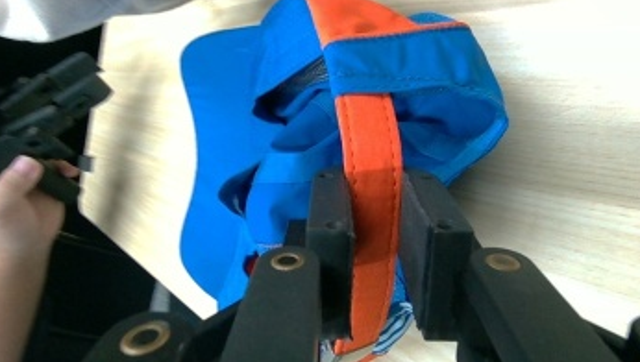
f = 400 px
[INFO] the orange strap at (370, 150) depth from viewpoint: 10.3 cm
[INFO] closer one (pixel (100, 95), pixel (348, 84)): pixel (348, 84)
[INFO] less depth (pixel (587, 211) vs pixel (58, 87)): pixel (587, 211)
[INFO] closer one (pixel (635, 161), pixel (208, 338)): pixel (208, 338)
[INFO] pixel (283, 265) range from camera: 7.4 cm
